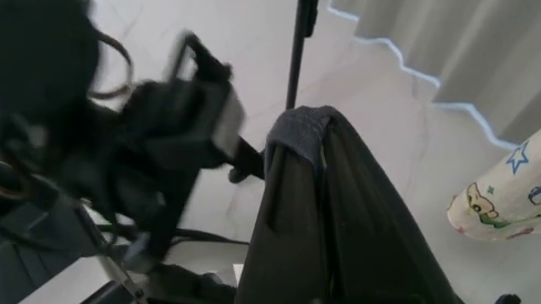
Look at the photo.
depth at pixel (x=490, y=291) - 956 mm
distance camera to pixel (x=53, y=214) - 488 mm
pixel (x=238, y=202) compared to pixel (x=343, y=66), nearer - Pixel (x=238, y=202)
